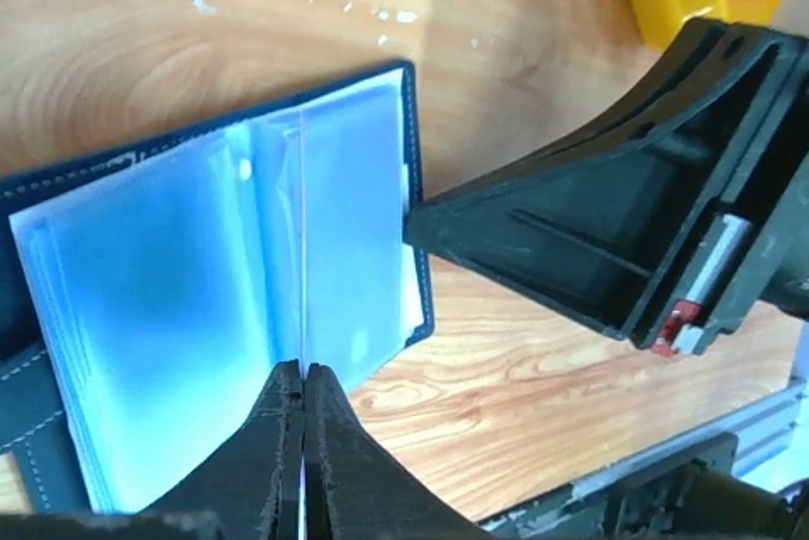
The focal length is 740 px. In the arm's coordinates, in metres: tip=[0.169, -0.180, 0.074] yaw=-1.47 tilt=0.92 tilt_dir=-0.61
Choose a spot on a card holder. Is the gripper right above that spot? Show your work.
Card holder: pixel (4, 386)
Where the gripper would land: (162, 317)
Error right in the image ≈ -0.042 m
Error up in the image ≈ -0.009 m
Image right, in the arm's axes = (cos(yaw), sin(yaw)) = (cos(-1.47), sin(-1.47)) = (0.101, -0.995)
Image up, in the arm's axes = (-sin(yaw), cos(yaw)) = (0.995, 0.101)
Move = error right × image right + error up × image up = -0.042 × (0.101, -0.995) + (-0.009) × (0.995, 0.101) = (-0.013, 0.041) m
New position = tip + move = (0.169, -0.180) + (-0.013, 0.041) = (0.156, -0.139) m
Length of the move = √((-0.013)² + 0.041²) = 0.043 m
Lined up (within 0.02 m)? 0.043 ≥ 0.02, so no
